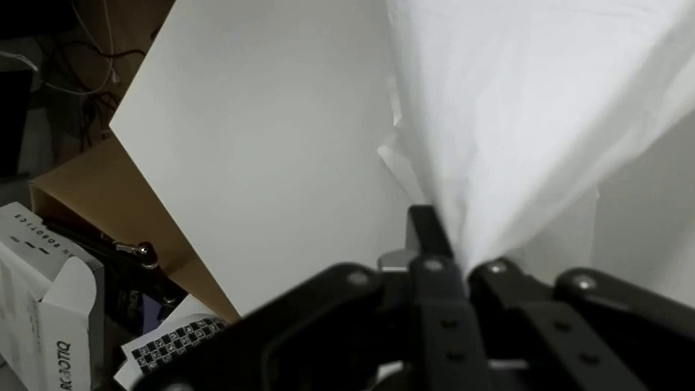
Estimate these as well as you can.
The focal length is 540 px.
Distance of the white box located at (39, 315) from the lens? Approximately 114.1 centimetres.
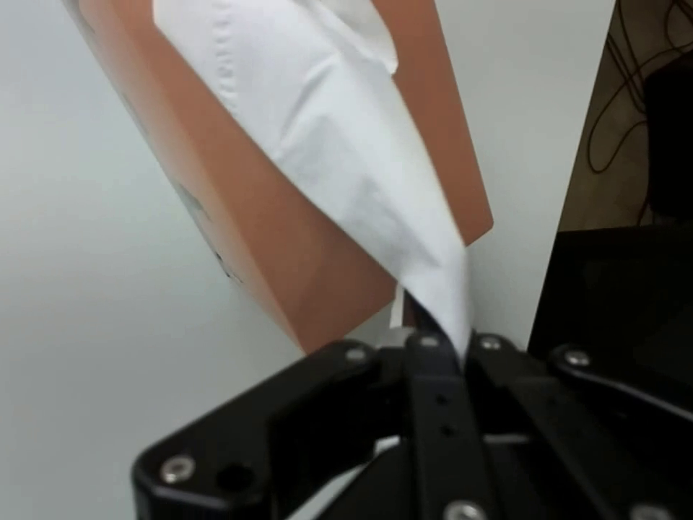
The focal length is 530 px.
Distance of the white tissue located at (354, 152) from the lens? Approximately 14.1 centimetres.
